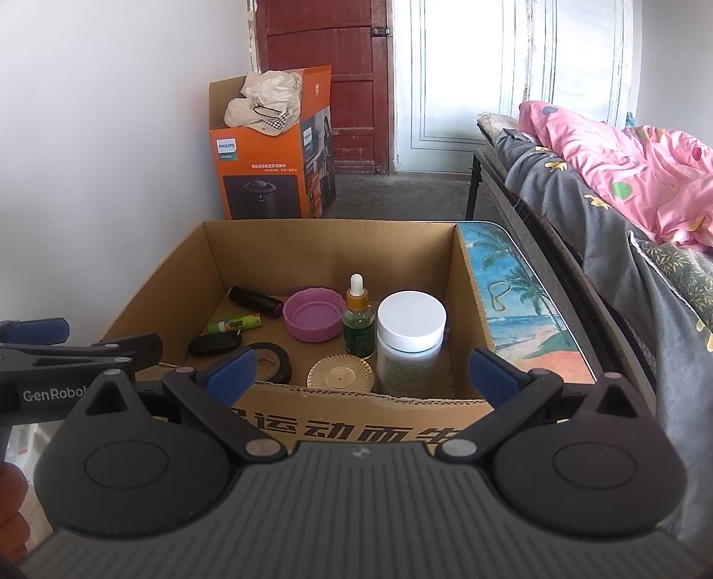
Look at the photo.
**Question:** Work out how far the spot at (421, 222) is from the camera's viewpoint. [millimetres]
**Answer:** The camera is separated from the spot at (421, 222) by 355 mm.

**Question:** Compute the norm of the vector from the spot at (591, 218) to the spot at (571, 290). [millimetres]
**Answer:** Straight-line distance, the spot at (591, 218) to the spot at (571, 290): 157 mm.

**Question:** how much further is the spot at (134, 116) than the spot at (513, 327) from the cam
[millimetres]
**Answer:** How much farther the spot at (134, 116) is than the spot at (513, 327) from the camera: 492 mm.

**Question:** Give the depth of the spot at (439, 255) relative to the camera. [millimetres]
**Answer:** The camera sees the spot at (439, 255) at a depth of 375 mm.

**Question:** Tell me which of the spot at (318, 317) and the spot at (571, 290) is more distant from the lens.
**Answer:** Looking at the spot at (318, 317) and the spot at (571, 290), the one further back is the spot at (571, 290).

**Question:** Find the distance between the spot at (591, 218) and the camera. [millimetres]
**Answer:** From where the picture was taken, the spot at (591, 218) is about 492 mm away.

